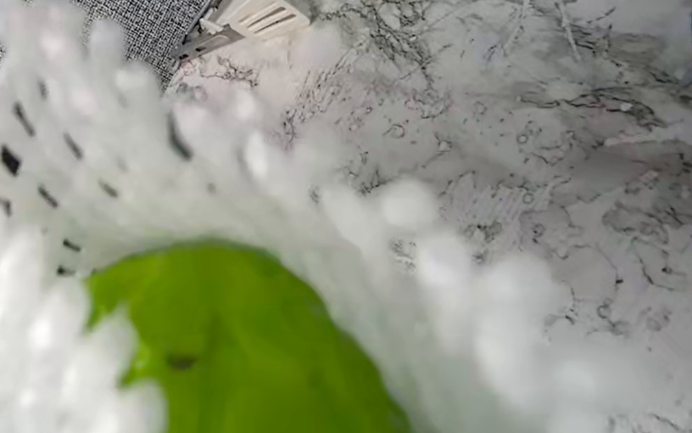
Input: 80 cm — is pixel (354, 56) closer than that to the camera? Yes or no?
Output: yes
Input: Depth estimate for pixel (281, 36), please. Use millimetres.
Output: 536
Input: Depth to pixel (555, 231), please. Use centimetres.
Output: 31.7
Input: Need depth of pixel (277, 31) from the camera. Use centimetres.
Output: 53.1
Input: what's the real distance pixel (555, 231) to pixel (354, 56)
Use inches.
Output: 8.1
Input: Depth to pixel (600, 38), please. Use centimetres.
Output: 32.7
